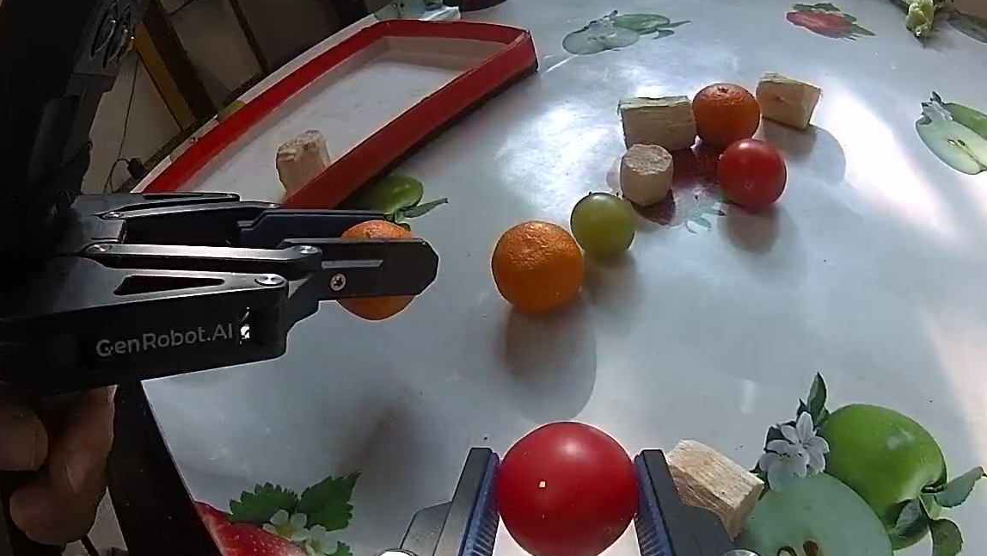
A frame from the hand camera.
In the wrist camera image, which vertical direction is the red tomato at <565, 482> from the green tomato at <603, 222>? Reply with down or up. Answer: down
The red tomato at <565, 482> is fixed. To meet it, should the beige chunk at <660, 121> go farther from the camera or closer to the camera? Reply with one of those two words. Answer: closer
The green tomato at <603, 222> stays put; to reach it, must the red tomato at <565, 482> move farther from the camera or closer to it? Answer: farther
